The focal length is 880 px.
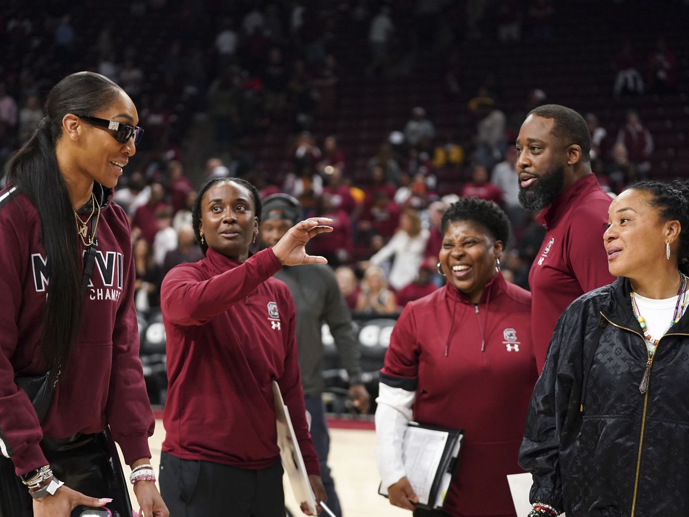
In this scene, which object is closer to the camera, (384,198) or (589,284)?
(589,284)

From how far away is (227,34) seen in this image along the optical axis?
58.5 feet

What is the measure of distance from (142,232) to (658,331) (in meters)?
10.4

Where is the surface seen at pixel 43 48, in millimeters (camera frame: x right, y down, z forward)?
(-6334, -4425, 18534)

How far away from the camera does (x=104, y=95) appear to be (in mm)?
2433

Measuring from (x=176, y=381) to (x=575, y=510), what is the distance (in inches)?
58.7

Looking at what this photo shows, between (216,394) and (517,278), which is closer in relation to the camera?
(216,394)

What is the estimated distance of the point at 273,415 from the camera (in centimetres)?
330

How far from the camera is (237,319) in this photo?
3288mm

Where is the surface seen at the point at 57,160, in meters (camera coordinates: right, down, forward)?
(-0.80, -0.27, 2.44)

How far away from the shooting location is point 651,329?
2606mm

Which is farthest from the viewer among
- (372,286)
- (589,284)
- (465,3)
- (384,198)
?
(465,3)

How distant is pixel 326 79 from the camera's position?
56.5ft

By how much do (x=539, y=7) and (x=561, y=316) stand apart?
15.3 meters

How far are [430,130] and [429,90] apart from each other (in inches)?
87.8

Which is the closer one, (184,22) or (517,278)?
(517,278)

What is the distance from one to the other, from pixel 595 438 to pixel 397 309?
23.3 ft

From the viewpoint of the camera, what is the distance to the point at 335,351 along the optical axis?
879cm

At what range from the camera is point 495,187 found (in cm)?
1106

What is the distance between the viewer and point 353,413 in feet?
30.0

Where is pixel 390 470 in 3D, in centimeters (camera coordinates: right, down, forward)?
(17, 81, 338)

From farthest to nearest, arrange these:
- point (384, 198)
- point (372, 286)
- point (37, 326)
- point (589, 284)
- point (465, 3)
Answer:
point (465, 3), point (384, 198), point (372, 286), point (589, 284), point (37, 326)

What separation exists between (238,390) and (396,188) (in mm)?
10009
